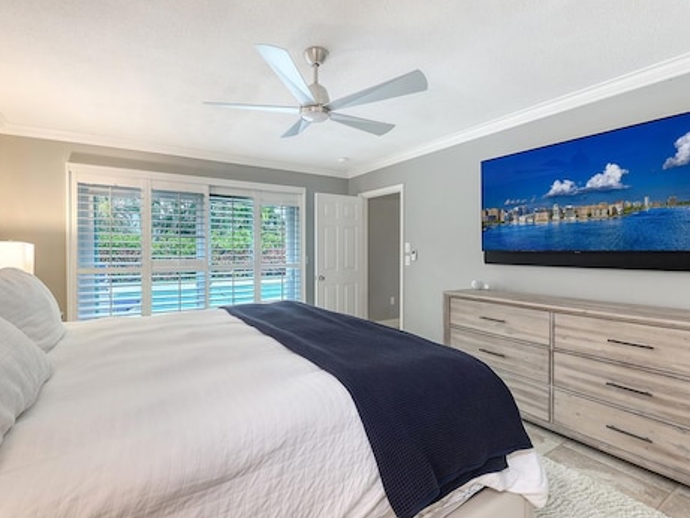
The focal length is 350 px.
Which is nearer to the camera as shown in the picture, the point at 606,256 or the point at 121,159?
the point at 606,256

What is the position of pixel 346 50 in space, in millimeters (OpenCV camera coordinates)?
(-8, -1196, 2032)

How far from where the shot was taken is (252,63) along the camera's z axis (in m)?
2.11

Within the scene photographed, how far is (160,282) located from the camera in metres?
3.69

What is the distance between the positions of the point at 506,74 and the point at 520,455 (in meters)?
2.26

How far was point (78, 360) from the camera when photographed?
1325mm

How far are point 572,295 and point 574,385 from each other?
76cm

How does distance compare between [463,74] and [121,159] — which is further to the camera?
[121,159]

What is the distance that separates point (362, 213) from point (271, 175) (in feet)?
4.42

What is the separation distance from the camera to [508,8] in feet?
5.84

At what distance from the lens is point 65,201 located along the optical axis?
3223 mm

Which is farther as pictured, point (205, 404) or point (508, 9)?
point (508, 9)

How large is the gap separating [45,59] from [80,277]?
6.93 ft

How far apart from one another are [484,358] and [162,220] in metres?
3.45

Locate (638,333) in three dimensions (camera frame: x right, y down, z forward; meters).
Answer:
(1.63, 0.42, 2.15)

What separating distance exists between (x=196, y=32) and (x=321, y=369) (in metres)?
1.82

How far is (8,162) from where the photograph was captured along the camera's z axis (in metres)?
3.00

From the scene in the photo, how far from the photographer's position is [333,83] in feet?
7.90

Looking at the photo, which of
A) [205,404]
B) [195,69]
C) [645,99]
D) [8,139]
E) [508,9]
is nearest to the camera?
[205,404]

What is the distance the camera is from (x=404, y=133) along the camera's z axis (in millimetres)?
3601

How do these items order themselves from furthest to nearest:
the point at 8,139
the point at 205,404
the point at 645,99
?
the point at 8,139
the point at 645,99
the point at 205,404

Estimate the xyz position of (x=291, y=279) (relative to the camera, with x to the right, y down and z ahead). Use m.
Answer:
(-0.76, 0.27, 4.67)

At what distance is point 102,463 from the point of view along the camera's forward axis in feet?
2.41
